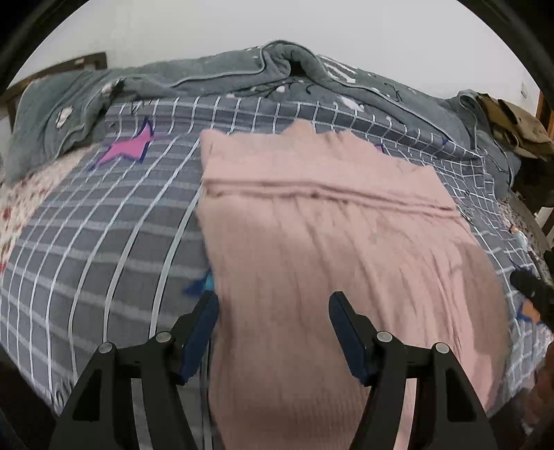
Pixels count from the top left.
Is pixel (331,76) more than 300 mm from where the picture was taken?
yes

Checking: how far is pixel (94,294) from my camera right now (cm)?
12.1 cm

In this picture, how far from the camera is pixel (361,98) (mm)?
388 mm

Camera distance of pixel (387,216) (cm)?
21.0 cm

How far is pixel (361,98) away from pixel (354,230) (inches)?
16.0 in

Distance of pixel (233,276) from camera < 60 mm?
no

